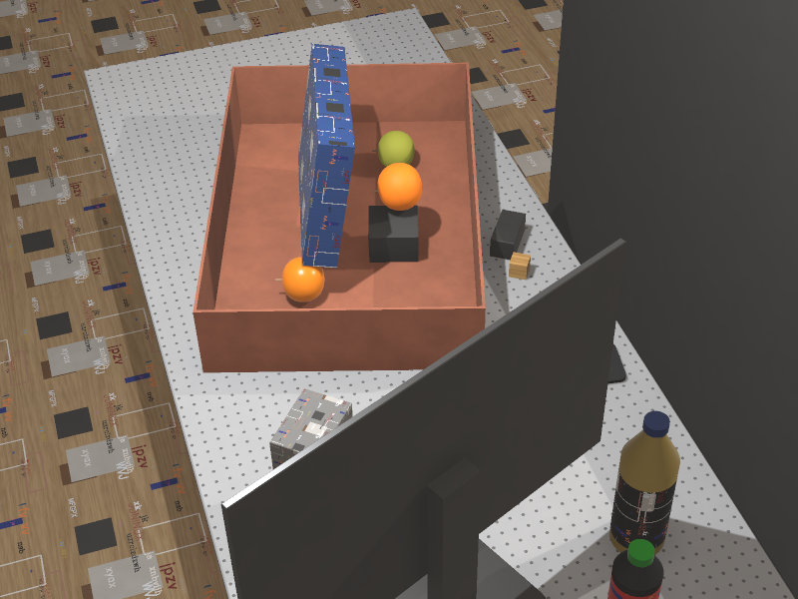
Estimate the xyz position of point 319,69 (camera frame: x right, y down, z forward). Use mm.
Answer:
(-120, -348, 2016)

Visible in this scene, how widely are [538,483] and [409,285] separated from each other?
52.6 cm

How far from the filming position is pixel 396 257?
2.053 metres

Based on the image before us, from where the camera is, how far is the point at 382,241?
2.024m

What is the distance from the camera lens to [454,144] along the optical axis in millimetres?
2280

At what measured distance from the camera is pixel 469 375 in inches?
52.69

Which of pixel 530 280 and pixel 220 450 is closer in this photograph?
pixel 220 450

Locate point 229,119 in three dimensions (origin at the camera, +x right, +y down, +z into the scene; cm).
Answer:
(-27.7, -29.5, 218.6)

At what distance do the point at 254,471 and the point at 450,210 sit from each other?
60.1 centimetres

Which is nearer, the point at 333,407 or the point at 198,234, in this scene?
the point at 333,407

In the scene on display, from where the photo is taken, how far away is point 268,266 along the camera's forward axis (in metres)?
2.062

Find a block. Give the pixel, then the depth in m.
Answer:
(507, 234), 2.056 m

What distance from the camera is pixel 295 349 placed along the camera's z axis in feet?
6.139

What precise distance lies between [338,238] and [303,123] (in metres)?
0.285

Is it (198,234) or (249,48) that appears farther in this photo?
(249,48)

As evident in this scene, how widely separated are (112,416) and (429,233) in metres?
1.057

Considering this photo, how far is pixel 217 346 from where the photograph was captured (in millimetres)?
1867

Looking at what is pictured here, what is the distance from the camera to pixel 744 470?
241.0 centimetres
